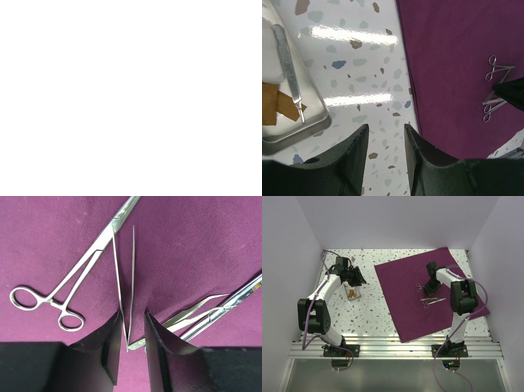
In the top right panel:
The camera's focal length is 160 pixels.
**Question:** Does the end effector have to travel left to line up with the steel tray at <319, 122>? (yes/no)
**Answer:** Yes.

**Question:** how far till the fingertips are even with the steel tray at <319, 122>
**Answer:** 4.9 centimeters.

